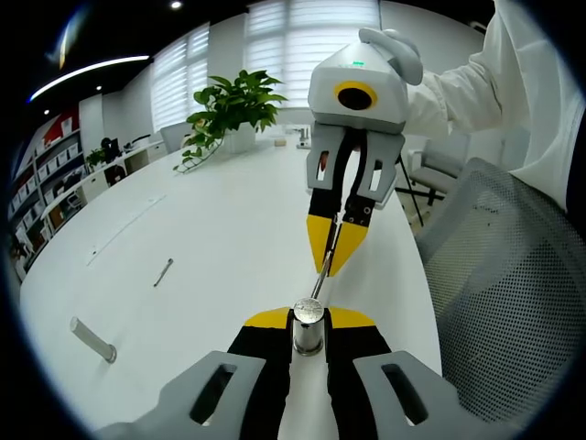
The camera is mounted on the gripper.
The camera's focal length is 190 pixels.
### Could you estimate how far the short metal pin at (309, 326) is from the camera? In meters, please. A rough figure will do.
0.11 m

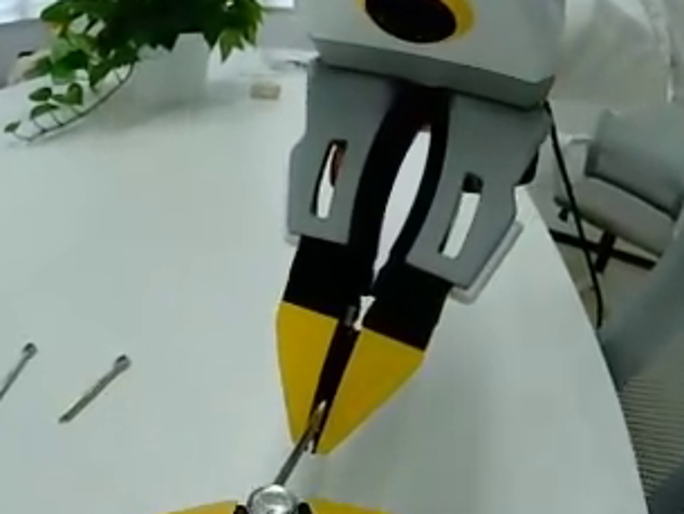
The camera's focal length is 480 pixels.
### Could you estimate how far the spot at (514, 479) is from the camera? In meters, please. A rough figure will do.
0.20 m

